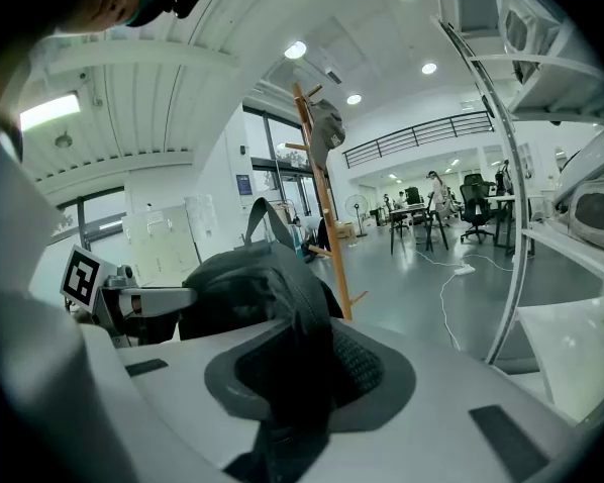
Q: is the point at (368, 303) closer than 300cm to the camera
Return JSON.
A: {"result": true}
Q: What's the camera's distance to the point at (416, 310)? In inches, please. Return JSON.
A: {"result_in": 39.6}
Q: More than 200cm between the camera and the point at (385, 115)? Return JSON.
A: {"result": true}
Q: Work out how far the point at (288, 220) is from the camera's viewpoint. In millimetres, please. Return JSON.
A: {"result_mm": 4091}
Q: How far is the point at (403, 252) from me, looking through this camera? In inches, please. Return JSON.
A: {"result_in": 94.6}
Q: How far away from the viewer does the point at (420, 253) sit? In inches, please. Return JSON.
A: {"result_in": 83.1}
